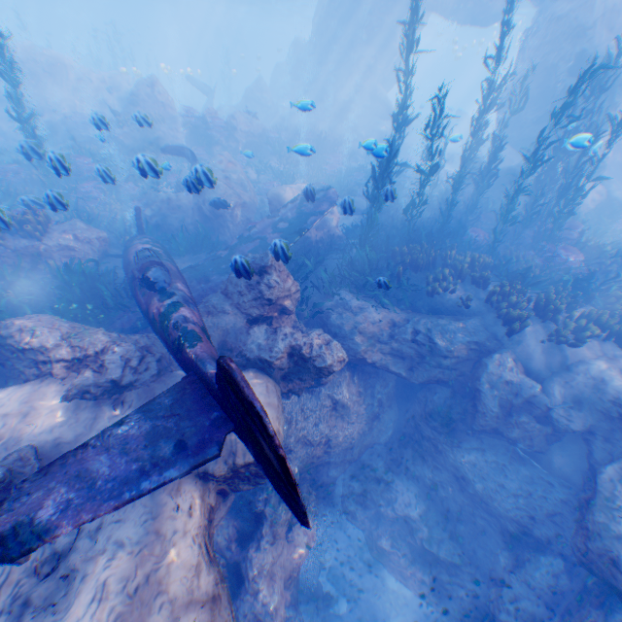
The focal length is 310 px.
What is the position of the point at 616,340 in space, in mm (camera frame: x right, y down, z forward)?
(8715, 845, 8867)

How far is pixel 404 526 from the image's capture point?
10508 millimetres

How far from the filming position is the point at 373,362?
9297 millimetres

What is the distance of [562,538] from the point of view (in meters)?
8.12

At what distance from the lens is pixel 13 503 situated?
3281 mm

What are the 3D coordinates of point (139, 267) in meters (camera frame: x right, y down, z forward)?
(-4.43, -1.12, 8.03)

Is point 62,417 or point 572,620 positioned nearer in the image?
point 62,417

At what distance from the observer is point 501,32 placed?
10.6 m

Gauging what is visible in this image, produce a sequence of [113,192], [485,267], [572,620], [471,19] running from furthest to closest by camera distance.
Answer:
[471,19], [113,192], [485,267], [572,620]

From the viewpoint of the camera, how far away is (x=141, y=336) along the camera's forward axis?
23.3 ft

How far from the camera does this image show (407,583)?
9.87 m

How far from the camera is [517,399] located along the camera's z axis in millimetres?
8477

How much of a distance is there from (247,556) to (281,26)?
87.3 m

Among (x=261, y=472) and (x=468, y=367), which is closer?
(x=261, y=472)

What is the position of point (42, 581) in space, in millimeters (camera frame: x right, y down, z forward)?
(-3313, 3337, 3834)

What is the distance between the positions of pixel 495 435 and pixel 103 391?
10582 mm

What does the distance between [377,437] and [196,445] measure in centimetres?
819

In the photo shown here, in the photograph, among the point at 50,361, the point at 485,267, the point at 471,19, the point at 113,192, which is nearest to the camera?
the point at 50,361

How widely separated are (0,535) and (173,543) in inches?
73.7

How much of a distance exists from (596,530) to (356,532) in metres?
12.3

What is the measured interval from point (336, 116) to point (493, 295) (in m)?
25.9

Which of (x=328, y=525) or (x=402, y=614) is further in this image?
(x=328, y=525)

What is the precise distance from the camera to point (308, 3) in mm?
39875
